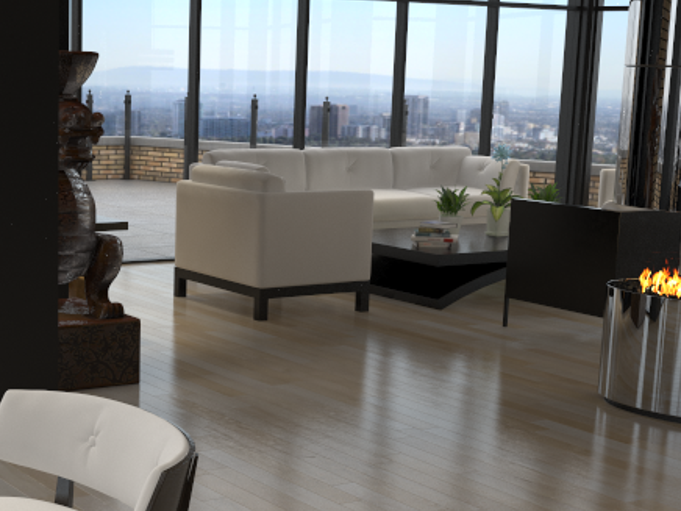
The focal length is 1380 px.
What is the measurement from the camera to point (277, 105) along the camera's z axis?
35.9 feet

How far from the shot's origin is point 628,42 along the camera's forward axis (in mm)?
6191

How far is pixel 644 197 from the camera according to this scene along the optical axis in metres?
6.07

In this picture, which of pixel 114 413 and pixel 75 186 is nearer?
pixel 114 413

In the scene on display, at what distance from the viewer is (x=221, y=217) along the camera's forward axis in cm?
832

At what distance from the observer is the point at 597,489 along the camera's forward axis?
4998 mm

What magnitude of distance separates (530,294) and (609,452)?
2.56 m

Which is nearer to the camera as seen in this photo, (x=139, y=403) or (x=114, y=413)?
(x=114, y=413)

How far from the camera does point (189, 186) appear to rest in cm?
859

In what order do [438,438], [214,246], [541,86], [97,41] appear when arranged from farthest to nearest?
[541,86]
[97,41]
[214,246]
[438,438]

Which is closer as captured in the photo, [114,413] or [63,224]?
[114,413]

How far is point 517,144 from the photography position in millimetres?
12525

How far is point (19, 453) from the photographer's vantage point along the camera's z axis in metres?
3.21

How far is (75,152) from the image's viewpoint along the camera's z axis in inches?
239

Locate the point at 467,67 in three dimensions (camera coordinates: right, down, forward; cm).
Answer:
(106, -158, 1205)

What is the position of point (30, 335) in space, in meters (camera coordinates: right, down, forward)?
(-1.24, 0.32, 5.44)

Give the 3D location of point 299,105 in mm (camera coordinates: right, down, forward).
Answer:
(-336, -1180, 11041)

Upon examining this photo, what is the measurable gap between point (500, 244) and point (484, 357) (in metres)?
2.06

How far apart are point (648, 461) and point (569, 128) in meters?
7.71

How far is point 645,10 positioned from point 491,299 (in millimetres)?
3426

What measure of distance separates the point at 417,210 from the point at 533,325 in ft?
8.36

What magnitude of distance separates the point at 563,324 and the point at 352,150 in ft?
10.4

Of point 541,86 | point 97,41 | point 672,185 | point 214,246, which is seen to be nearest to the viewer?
point 672,185
